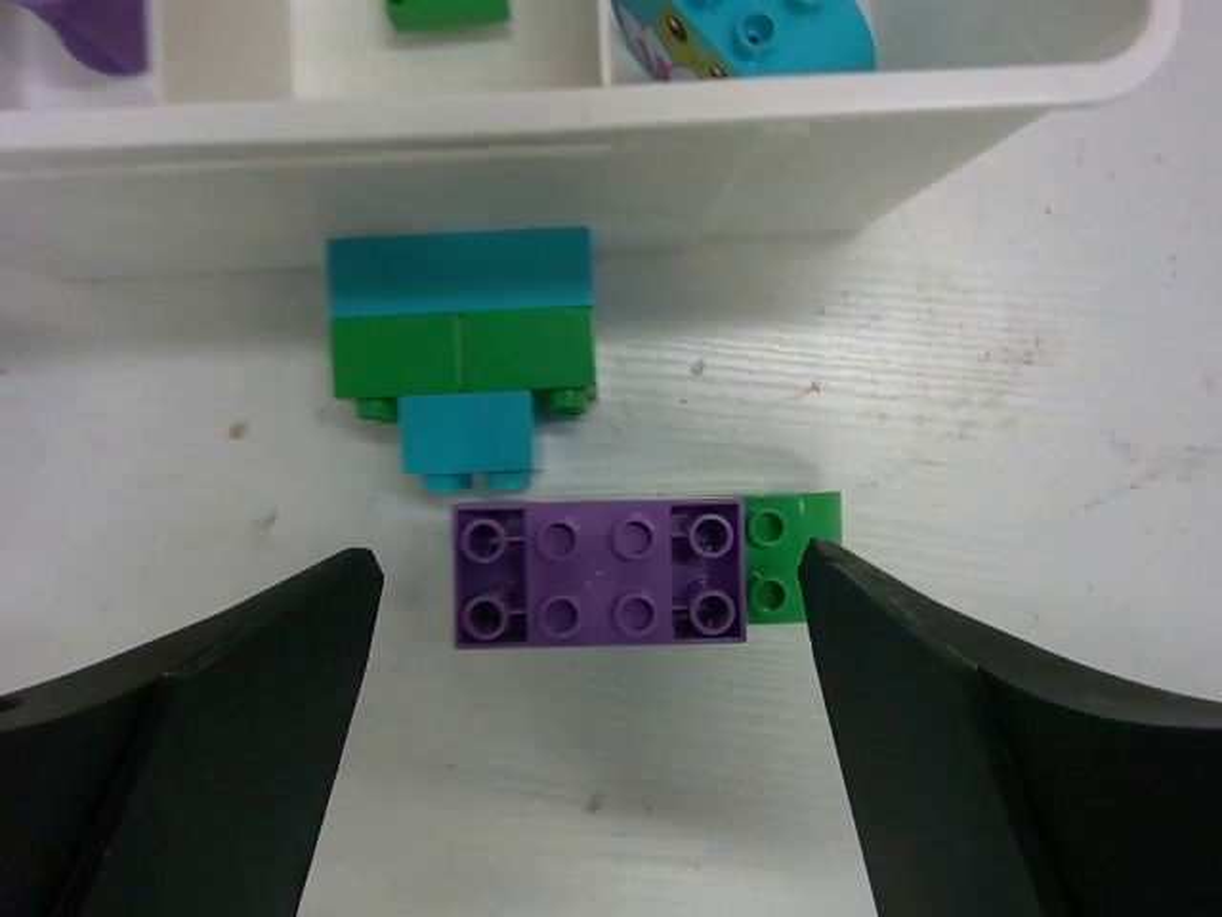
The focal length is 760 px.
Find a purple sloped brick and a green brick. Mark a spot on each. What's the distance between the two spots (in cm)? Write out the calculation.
Purple sloped brick: pixel (707, 526), depth ≈ 17.3 cm
Green brick: pixel (783, 520), depth ≈ 18.1 cm
Difference across the image ≈ 1.9 cm
Depth difference = 18.1 − 17.3 = 0.8 cm
Total distance = √(difference across the image² + depth difference²) = √(1.9² + 0.8²) = 2.1 cm
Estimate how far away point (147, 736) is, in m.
0.077
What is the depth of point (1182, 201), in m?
0.214
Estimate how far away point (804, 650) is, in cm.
21.2
